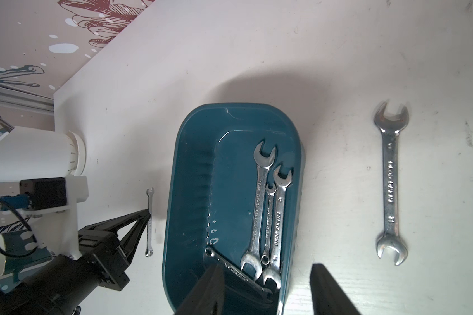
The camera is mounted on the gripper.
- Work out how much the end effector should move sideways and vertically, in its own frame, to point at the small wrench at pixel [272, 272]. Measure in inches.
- 0.4 in to the right; 5.2 in down
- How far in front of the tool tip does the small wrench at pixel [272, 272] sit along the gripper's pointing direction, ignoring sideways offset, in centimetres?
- ~9.6 cm
